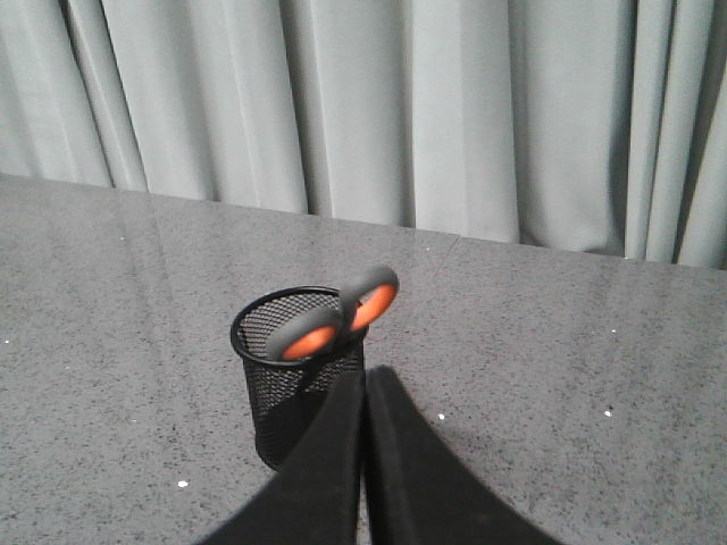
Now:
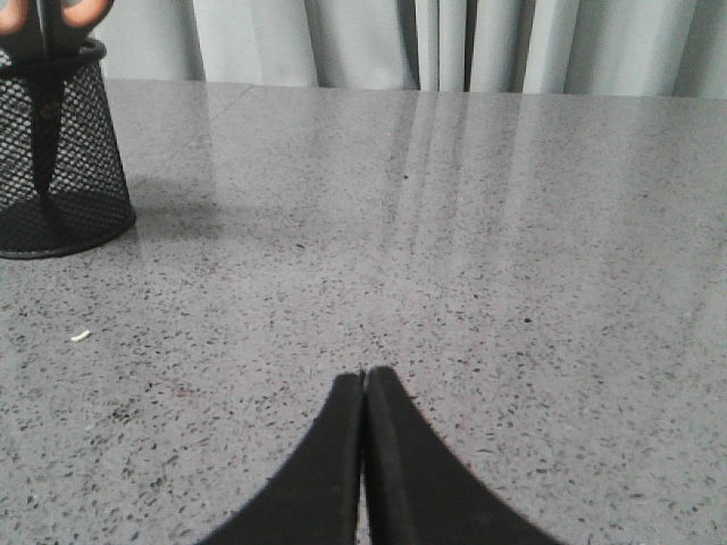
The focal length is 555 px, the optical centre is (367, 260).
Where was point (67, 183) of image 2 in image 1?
hidden
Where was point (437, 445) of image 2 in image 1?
on the gripper
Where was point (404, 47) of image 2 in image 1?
[612, 212]
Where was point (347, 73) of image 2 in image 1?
[548, 227]
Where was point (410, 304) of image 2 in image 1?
out of view
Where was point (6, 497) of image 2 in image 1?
out of view
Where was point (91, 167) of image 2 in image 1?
hidden
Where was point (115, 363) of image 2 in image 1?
out of view
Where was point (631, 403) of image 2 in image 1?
out of view
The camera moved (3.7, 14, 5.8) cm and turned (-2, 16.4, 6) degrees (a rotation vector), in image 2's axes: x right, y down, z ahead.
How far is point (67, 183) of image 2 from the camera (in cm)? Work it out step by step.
Same point in image 1: hidden, so can't triangulate
Estimated depth ≈ 28.4 cm
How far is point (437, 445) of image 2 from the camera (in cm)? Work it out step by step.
Same point in image 1: it moves with the camera, so can't triangulate
Estimated depth ≈ 8.3 cm
